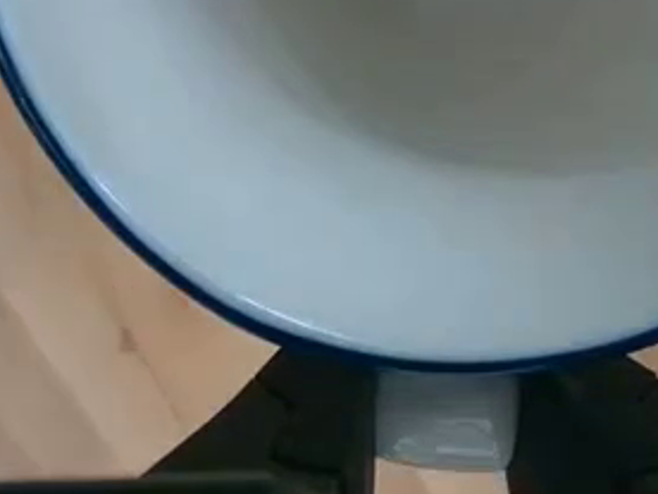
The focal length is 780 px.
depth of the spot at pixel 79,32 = 89 mm
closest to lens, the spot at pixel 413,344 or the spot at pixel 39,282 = the spot at pixel 413,344
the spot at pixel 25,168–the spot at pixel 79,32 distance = 273 mm
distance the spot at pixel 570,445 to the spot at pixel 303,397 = 26 mm
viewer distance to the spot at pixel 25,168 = 342 mm
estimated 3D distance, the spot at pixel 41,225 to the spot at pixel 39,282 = 29 mm
